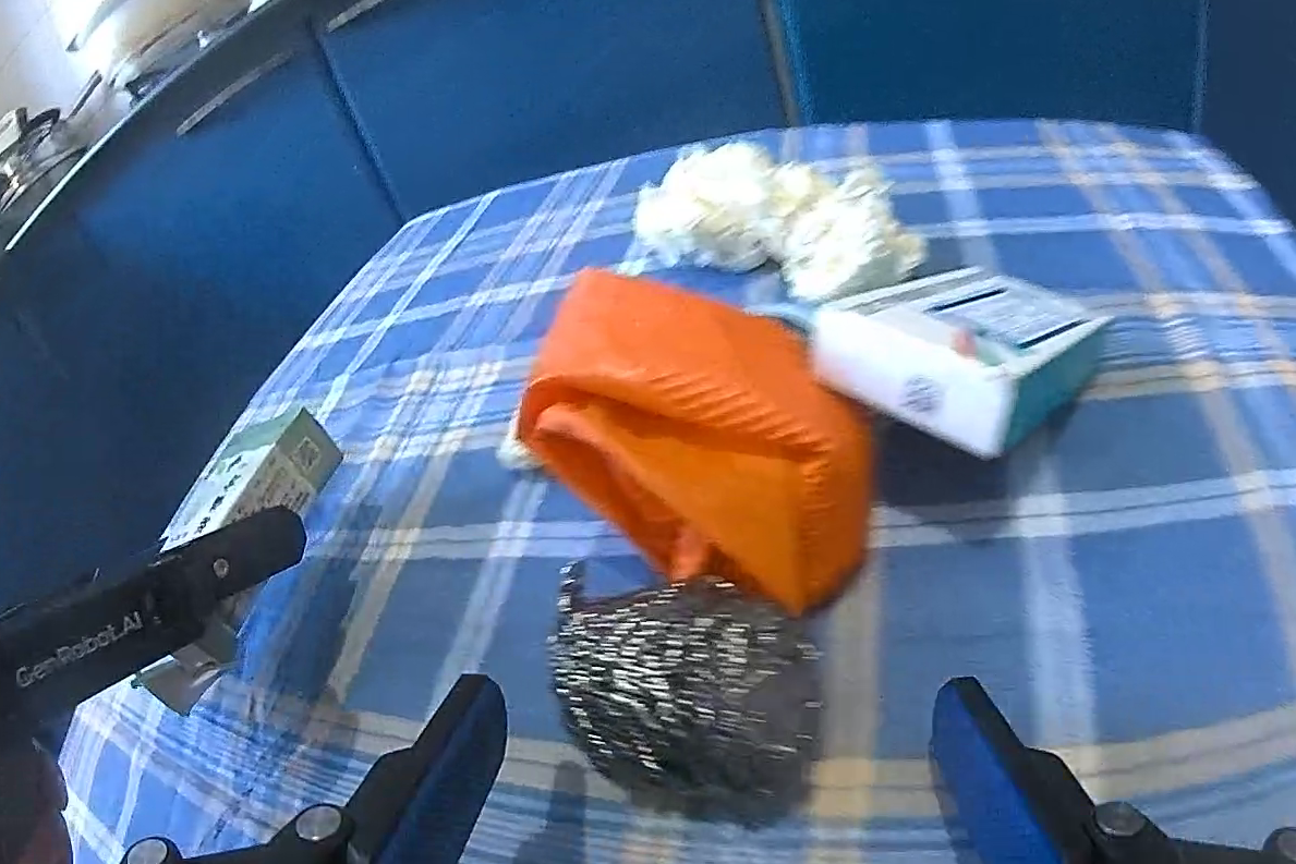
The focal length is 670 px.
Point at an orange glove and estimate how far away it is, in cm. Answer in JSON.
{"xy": [674, 409], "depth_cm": 13.4}
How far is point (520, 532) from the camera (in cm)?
20.0
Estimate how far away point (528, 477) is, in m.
0.215
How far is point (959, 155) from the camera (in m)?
0.303
